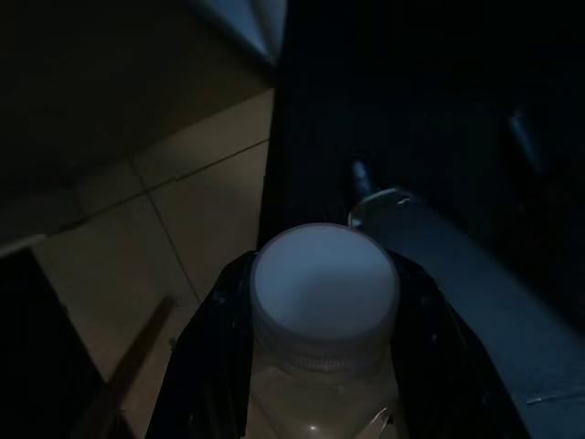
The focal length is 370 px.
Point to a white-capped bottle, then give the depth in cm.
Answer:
(325, 294), 8.4 cm

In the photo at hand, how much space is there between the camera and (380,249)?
0.303 ft

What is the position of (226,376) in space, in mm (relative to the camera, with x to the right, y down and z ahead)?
(-13, 31, 73)

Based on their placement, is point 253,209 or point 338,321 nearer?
point 338,321

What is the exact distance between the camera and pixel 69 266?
0.806 meters

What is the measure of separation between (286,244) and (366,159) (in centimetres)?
55.7

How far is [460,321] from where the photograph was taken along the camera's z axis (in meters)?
0.076

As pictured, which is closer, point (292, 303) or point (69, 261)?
point (292, 303)

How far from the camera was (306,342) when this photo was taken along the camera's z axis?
0.078m

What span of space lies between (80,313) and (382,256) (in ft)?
3.003

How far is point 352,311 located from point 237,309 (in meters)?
0.025

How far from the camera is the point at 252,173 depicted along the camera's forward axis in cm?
67.5

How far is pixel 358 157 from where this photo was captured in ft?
2.063

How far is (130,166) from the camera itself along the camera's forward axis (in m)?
0.725

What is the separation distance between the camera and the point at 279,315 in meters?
0.081

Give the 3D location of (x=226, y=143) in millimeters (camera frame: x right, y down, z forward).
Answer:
(-121, -143, 670)
